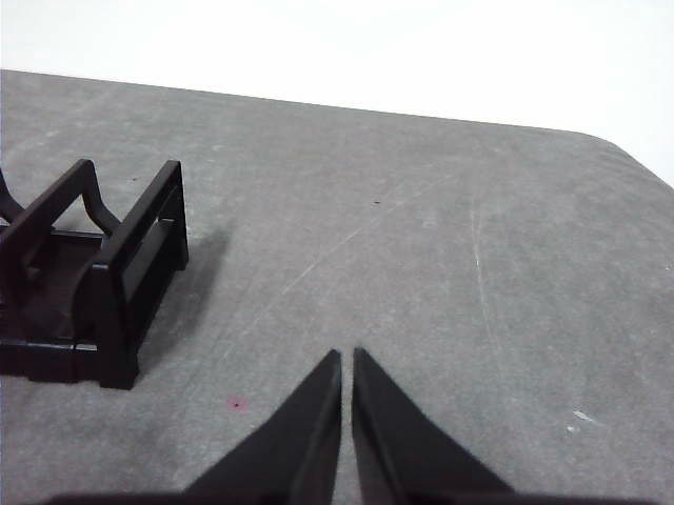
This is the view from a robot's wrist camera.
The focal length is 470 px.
Given the spot at pixel <318, 94> and the spot at pixel <95, 406>, return the one farther from the camera. The spot at pixel <318, 94> is further away.
Of the spot at pixel <405, 197> and the spot at pixel <124, 71>, which is a longer way from the camera? The farther one is the spot at pixel <124, 71>.
So which is further, the spot at pixel <420, 19> or the spot at pixel <364, 170>? Farther: the spot at pixel <420, 19>
